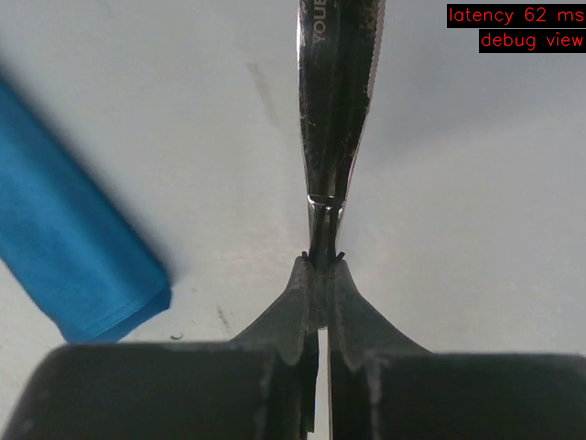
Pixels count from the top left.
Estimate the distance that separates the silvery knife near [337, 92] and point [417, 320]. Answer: Approximately 14.5cm.
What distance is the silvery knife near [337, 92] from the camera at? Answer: Approximately 9.2cm.
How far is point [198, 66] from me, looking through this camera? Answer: Approximately 16.2cm.
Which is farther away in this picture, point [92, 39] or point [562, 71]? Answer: Point [92, 39].
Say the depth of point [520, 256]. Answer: Approximately 16.2cm.
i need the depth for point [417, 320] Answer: Approximately 19.9cm.
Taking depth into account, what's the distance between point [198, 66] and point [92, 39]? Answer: Approximately 4.7cm.
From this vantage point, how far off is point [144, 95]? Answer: Approximately 17.7cm.
